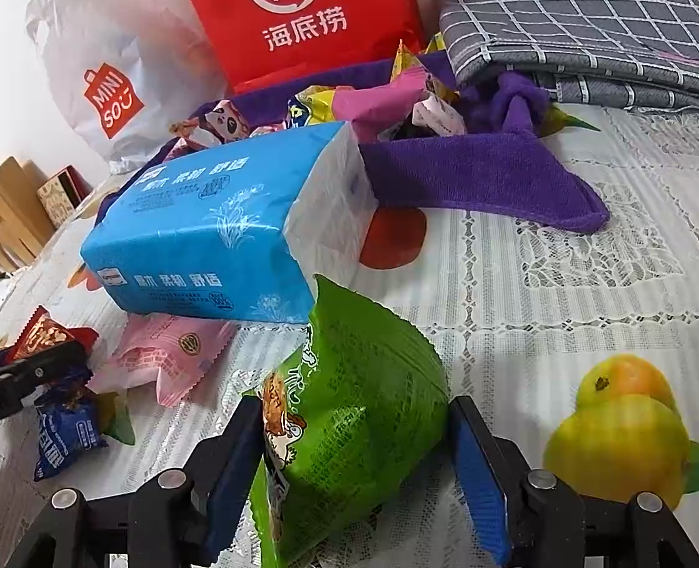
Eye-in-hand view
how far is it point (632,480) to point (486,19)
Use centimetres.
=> 38.2
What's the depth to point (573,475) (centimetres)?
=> 9.2
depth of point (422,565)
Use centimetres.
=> 8.7
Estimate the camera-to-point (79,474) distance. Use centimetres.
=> 14.2
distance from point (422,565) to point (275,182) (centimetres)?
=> 14.4
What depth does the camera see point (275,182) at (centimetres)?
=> 14.8
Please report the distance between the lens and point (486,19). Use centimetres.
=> 29.1
